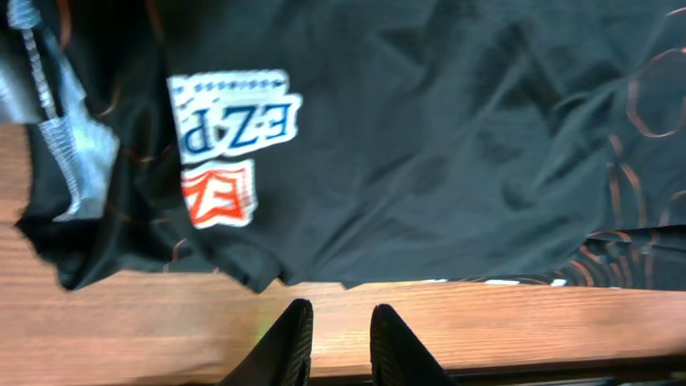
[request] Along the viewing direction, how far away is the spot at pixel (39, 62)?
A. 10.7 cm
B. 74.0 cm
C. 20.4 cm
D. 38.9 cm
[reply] A
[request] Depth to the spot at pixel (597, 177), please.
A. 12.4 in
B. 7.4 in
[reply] B
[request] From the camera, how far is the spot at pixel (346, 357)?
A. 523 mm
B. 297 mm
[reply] B
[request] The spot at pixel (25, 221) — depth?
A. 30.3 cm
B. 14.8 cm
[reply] B
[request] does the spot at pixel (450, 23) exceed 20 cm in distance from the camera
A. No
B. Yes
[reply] A
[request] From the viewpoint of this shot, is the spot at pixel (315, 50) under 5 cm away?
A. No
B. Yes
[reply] A
